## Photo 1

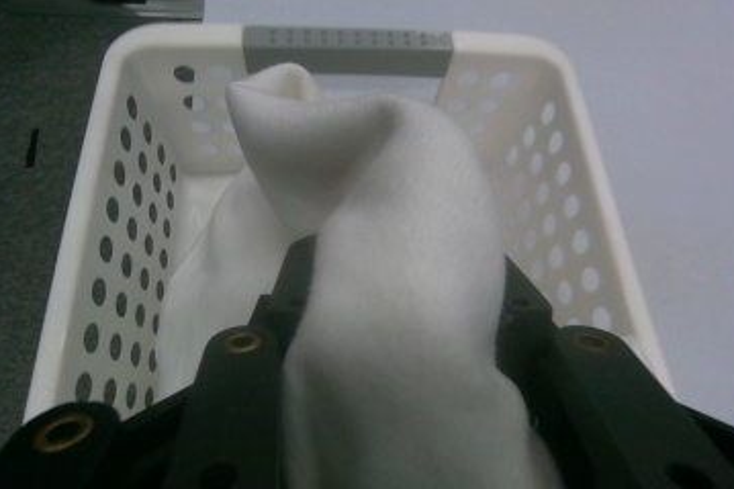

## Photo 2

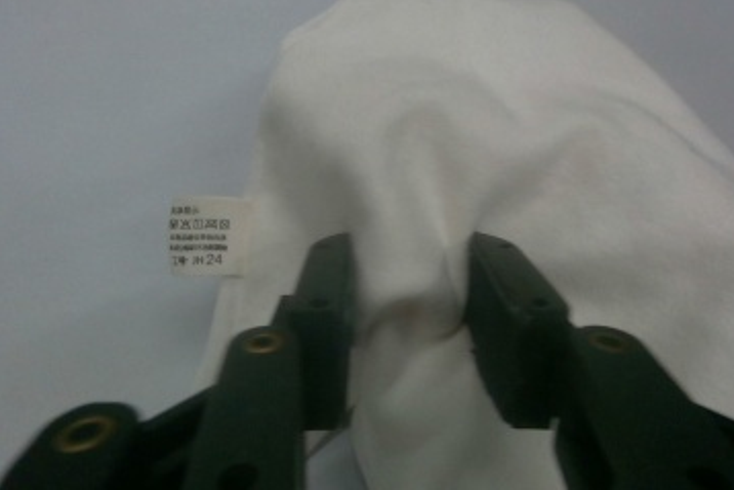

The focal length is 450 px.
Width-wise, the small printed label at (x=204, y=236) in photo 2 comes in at 2.2 cm.
